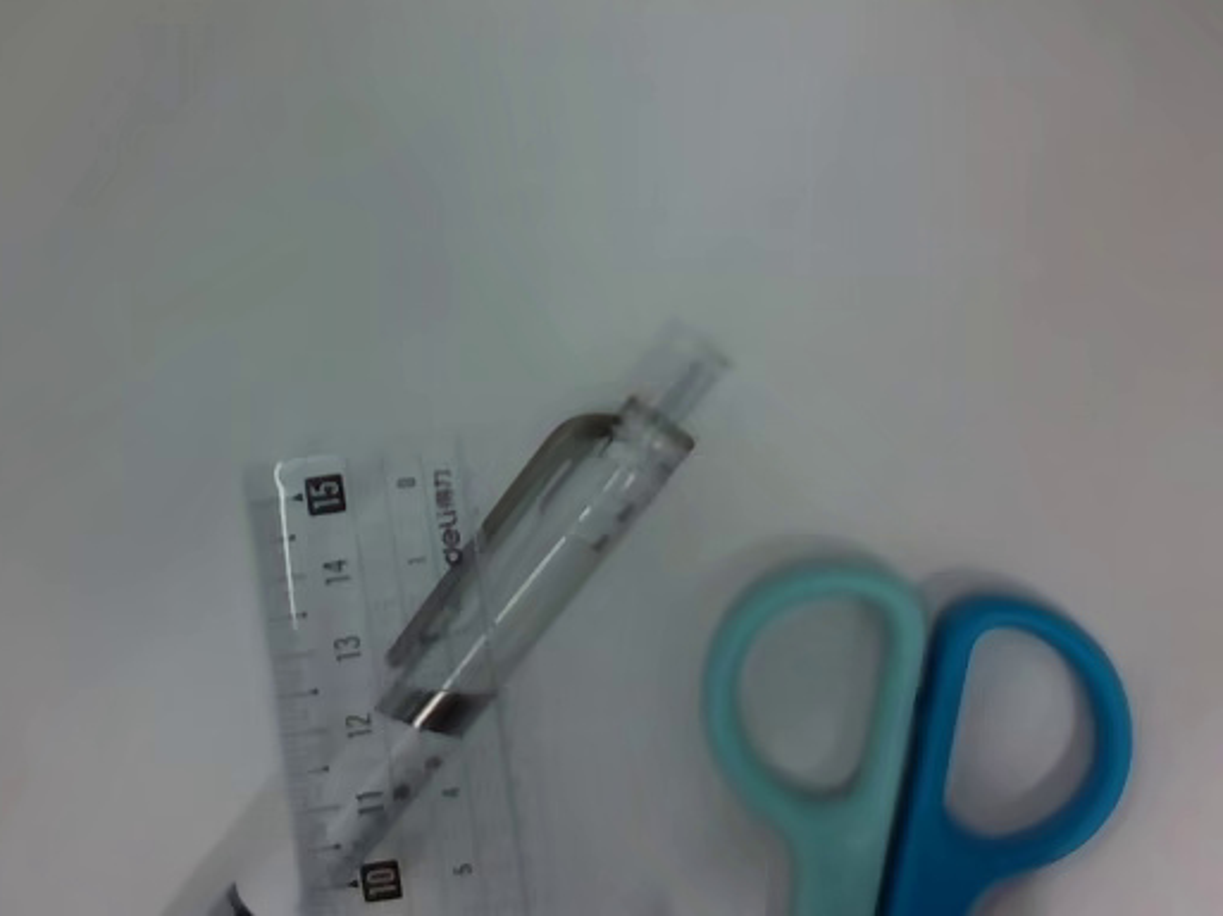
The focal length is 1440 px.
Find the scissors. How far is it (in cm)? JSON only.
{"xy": [880, 845], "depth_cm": 18.1}
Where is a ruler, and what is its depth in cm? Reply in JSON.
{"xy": [356, 535], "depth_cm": 19.4}
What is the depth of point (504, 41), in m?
0.20
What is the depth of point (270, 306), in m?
0.20
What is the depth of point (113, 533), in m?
0.20
